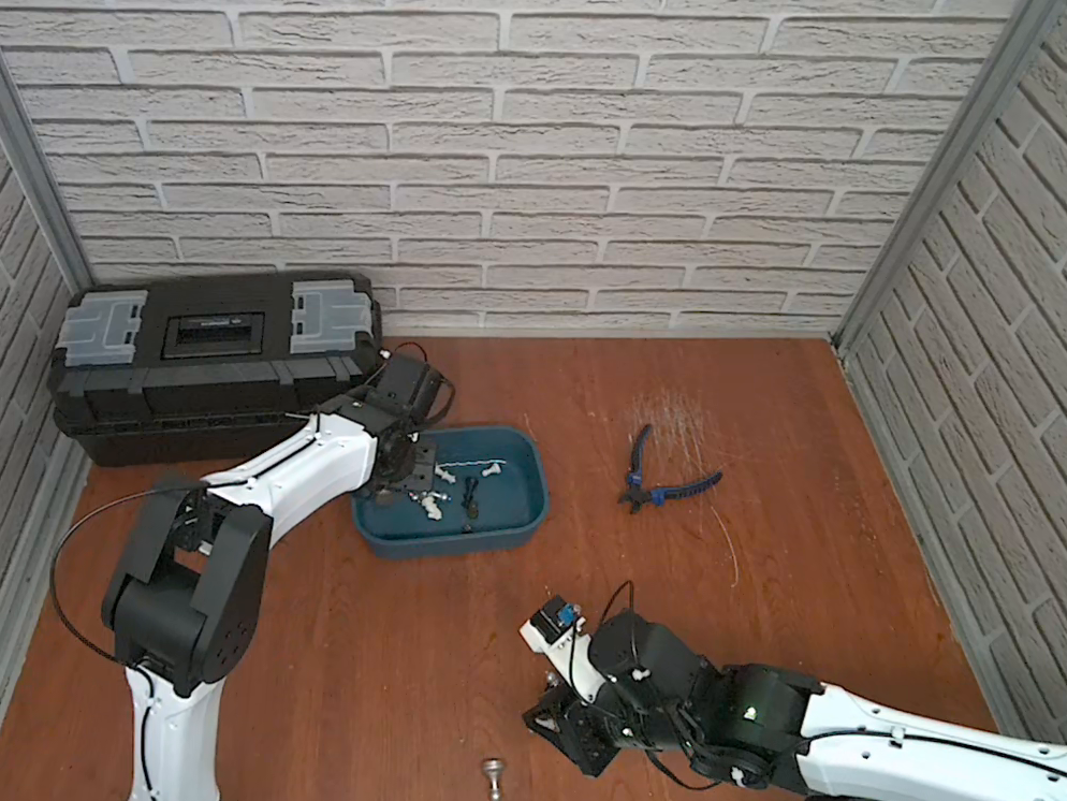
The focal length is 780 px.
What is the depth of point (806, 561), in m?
0.99
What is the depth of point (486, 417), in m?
1.13
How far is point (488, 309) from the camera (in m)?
1.24
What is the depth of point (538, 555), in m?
0.99
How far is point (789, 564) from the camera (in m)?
0.98
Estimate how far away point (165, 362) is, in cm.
95.3
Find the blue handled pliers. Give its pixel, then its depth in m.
(636, 495), 1.032 m
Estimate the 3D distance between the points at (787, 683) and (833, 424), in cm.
65.0
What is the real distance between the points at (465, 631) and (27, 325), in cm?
70.6
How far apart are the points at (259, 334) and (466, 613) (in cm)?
43.1
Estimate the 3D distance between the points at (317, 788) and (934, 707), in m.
0.69
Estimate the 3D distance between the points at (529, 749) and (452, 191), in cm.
71.5
